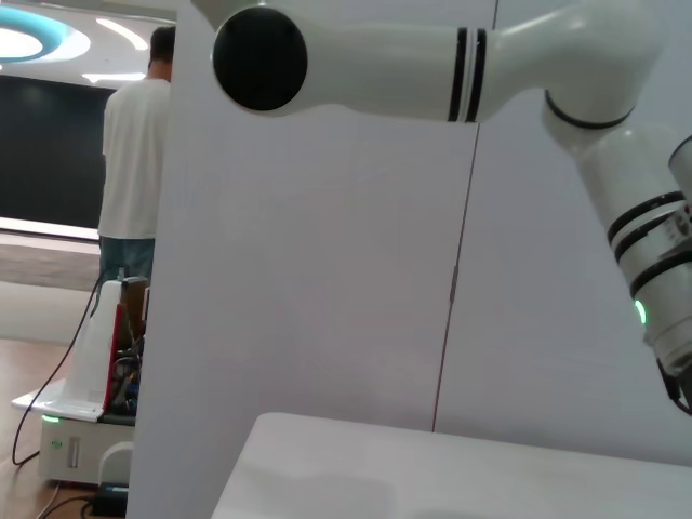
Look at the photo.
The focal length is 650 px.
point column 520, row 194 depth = 767 millimetres
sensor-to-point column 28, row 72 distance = 3935 millimetres
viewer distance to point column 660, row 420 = 782 millimetres
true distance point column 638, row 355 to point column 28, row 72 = 4079 millimetres
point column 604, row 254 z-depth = 770 millimetres
